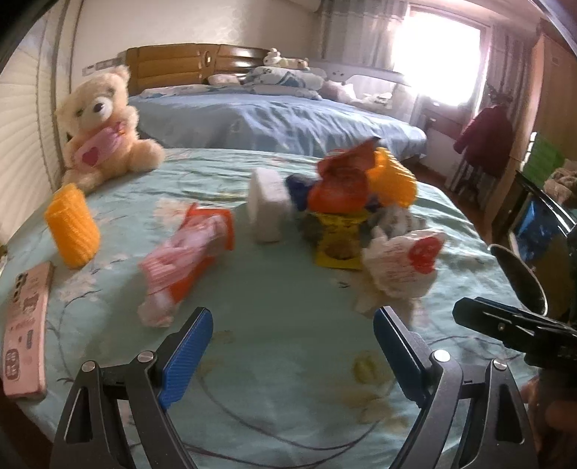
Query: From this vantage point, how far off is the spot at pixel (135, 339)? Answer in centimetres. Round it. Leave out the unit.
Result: 13
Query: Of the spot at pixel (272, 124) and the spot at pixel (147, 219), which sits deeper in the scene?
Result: spot at pixel (272, 124)
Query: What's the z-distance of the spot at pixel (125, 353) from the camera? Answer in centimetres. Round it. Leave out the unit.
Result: 12
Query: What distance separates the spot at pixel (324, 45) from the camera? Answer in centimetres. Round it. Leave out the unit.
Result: 226
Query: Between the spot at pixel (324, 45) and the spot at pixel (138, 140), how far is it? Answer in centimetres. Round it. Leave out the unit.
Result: 305
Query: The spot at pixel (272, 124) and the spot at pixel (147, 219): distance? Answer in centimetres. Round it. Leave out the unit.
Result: 47
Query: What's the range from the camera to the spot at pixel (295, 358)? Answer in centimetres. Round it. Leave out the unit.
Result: 13
